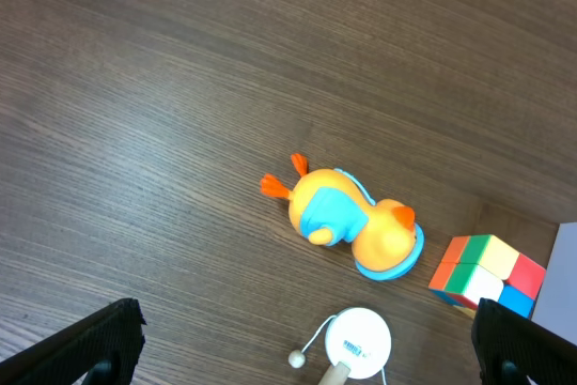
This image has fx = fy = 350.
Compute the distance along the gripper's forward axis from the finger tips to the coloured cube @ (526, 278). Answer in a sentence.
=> Looking down the gripper's axis, the fingertips are behind the coloured cube @ (526, 278) by 120 millimetres.
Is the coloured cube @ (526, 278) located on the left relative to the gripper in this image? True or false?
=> false
